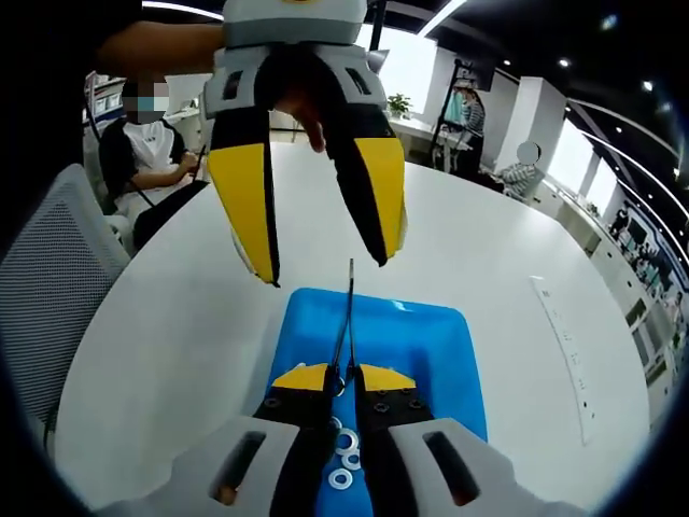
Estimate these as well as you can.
The distance from the camera to the container @ 431,345 comes out to 16.3 centimetres.
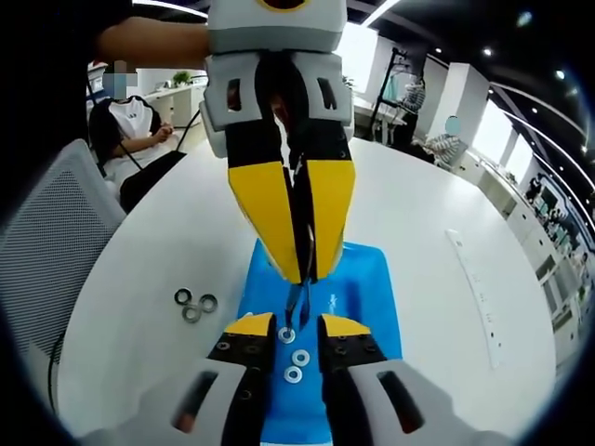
The distance from the camera to the surface at 245,65 comes out to 7.7 centimetres.
